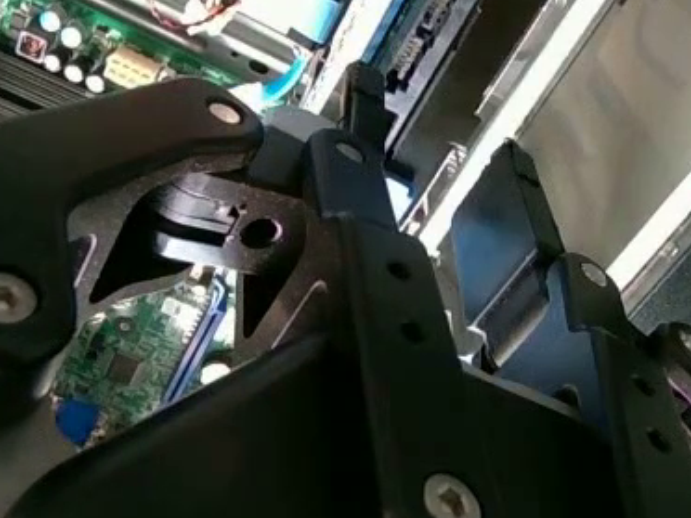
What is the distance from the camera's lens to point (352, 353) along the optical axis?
0.262 ft

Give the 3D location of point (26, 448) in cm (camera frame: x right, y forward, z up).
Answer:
(-2.9, 6.9, -1.7)

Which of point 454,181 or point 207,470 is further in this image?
point 454,181

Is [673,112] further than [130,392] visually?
No

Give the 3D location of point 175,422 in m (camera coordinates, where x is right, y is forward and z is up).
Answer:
(-0.016, 0.071, -0.015)

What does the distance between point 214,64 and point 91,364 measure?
18.8 cm

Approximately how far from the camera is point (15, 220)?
0.249 ft

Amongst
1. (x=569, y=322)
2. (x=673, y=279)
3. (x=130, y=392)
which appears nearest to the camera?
(x=569, y=322)

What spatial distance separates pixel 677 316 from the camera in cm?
17.0

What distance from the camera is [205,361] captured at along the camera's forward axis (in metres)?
0.402

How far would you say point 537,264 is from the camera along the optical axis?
4.98 inches

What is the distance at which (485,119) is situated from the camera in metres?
0.166

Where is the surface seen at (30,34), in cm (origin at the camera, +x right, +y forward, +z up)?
(-12.6, 29.3, 9.0)

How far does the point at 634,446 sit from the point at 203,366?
0.339 m

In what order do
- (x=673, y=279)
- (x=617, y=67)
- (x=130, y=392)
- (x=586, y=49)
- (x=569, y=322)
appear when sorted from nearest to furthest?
(x=569, y=322) → (x=673, y=279) → (x=617, y=67) → (x=586, y=49) → (x=130, y=392)

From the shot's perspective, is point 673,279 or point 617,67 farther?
point 617,67

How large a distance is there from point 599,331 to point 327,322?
0.137 ft

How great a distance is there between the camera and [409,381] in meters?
0.077

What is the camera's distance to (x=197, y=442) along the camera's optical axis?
6.9 cm

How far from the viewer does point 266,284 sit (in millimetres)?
116

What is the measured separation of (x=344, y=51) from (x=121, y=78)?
16.4 cm

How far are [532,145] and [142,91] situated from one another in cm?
23.5
